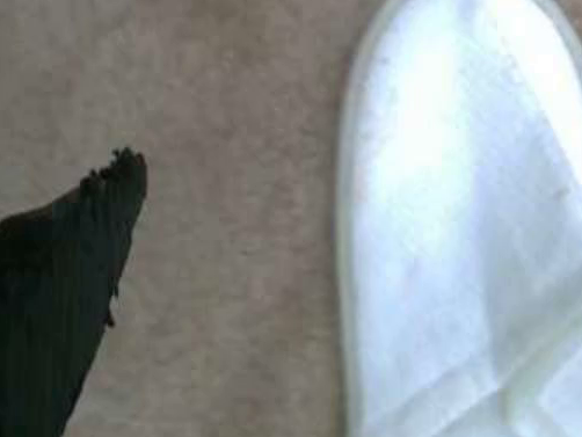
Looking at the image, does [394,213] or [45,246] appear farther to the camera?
[394,213]

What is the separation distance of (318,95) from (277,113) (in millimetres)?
20

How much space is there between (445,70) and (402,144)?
0.027 meters

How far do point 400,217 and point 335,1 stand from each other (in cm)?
9.8

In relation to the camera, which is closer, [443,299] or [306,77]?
[443,299]

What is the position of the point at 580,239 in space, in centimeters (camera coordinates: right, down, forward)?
(9.3, 0.5, 17.5)

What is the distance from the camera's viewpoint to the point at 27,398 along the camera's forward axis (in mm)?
85

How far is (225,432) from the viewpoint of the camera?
0.231 m

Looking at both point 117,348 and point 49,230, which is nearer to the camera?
point 49,230

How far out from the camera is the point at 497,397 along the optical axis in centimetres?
19.1

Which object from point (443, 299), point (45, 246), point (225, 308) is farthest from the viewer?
point (225, 308)

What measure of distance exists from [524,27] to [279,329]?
131 mm

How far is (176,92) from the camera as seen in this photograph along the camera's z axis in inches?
10.59

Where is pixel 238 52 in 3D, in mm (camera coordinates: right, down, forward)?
(-24, -60, 269)

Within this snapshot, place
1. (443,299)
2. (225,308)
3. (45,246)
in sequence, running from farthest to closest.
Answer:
1. (225,308)
2. (443,299)
3. (45,246)

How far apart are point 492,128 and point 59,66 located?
205 millimetres

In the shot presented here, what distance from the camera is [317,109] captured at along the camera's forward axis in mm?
257

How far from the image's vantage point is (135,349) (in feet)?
0.799

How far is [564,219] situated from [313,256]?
102mm

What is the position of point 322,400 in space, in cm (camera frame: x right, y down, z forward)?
(1.3, 5.4, 22.8)

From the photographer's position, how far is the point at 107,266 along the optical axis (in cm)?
11.0

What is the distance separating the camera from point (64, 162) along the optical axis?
0.879 feet

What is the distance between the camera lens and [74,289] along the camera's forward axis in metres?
0.098
